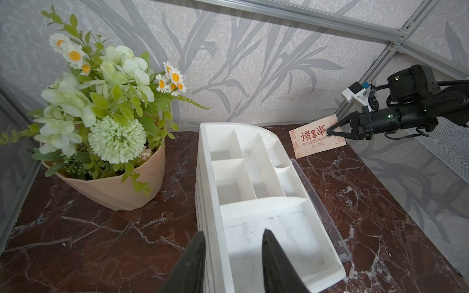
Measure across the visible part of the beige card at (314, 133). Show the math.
True span ≈ 8.9 cm
Edges: (310, 123), (321, 151)
Apparent span = sqrt((321 - 310)^2 + (151 - 123)^2) = 30 px
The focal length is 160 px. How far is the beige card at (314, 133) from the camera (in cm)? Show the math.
Depth = focal length * true span / apparent span = 160 * 8.9 / 30 = 47.5 cm
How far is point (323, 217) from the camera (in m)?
0.506
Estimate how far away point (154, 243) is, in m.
0.381
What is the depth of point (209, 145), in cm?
30.1
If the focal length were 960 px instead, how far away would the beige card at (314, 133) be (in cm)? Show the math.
Depth = focal length * true span / apparent span = 960 * 8.9 / 30 = 284.8 cm
